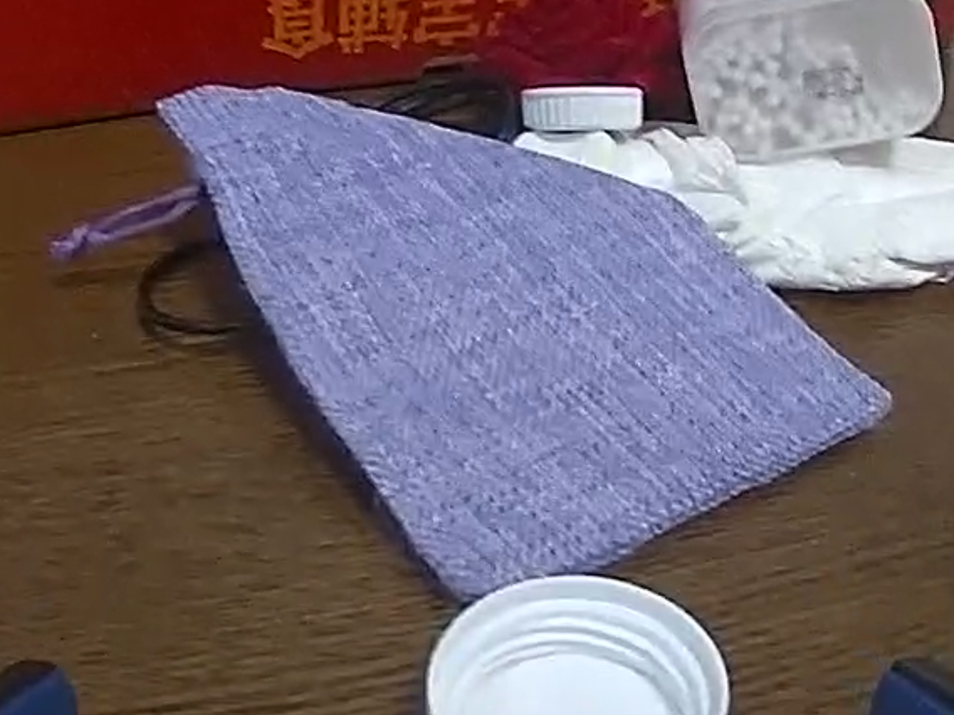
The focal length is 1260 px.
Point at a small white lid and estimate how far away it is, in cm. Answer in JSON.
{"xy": [581, 111], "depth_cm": 29.9}
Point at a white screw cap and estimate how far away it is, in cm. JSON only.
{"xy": [578, 712], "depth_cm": 16.7}
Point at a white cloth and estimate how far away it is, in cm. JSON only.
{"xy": [855, 208], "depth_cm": 28.9}
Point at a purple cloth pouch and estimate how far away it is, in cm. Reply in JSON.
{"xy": [486, 334], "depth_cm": 23.7}
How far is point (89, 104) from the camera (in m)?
0.34
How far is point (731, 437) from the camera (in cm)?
22.3
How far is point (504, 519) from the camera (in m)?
0.21
